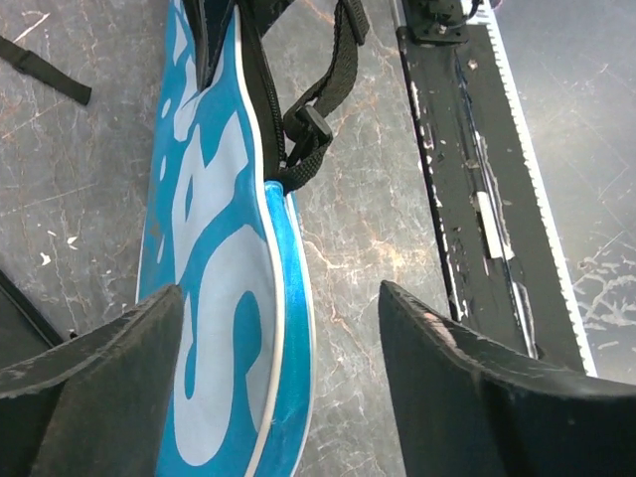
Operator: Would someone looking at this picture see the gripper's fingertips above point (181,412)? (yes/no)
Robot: yes
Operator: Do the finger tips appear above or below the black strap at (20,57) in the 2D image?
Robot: below
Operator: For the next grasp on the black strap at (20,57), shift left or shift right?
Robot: left
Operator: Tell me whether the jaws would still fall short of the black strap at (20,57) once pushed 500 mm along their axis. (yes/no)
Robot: no
